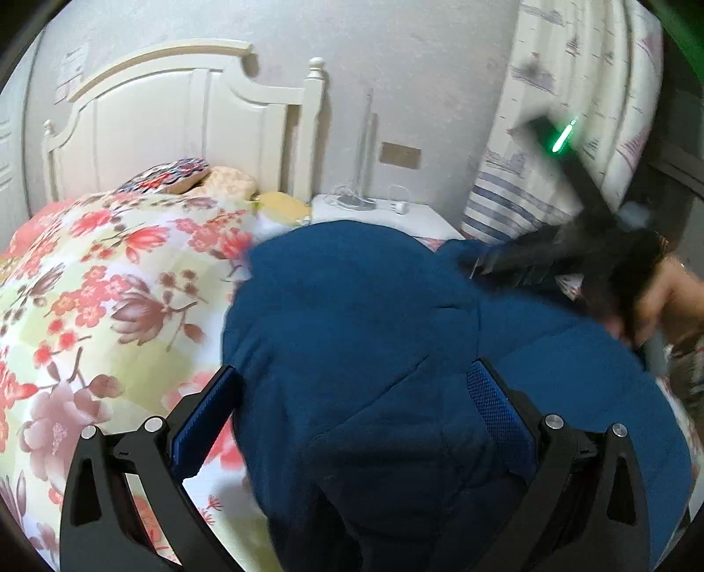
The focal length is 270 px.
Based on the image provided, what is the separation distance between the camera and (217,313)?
0.215 metres

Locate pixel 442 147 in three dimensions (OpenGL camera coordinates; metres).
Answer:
(0.365, 0.599, -0.990)

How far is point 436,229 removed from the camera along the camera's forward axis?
2.928ft

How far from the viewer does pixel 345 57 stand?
2.407 ft

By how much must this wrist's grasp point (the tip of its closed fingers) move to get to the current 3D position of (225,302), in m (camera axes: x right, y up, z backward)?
(-0.119, 0.023, -0.100)

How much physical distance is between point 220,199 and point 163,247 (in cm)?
15.1

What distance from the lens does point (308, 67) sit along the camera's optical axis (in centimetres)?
74.1

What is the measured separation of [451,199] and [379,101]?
0.534m

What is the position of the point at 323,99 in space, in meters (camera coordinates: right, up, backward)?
(-0.122, 0.711, -0.829)

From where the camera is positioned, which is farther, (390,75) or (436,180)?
(436,180)

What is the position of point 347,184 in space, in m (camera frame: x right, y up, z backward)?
(-0.033, 0.424, -1.040)

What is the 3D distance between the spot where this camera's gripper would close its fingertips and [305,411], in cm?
4.1

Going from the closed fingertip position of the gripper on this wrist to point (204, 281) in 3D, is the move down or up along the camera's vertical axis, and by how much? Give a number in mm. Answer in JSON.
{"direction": "up", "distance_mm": 42}

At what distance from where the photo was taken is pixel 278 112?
0.799 metres

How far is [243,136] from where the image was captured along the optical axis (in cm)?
83.6

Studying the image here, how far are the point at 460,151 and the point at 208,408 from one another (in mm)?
1231

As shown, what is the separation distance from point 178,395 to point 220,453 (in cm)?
5.0

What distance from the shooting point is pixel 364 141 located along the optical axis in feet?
3.100

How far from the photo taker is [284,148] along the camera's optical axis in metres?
0.901

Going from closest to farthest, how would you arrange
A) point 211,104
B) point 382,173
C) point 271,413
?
point 271,413, point 211,104, point 382,173

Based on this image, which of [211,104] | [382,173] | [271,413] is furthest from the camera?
[382,173]

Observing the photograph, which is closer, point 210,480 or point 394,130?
point 210,480

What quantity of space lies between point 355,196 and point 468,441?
3.352 feet

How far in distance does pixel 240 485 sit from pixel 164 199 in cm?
35.9

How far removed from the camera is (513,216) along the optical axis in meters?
0.819

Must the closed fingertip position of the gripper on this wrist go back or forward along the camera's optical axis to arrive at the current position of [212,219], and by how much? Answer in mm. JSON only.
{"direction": "forward", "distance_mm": 169}

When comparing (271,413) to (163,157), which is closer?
(271,413)
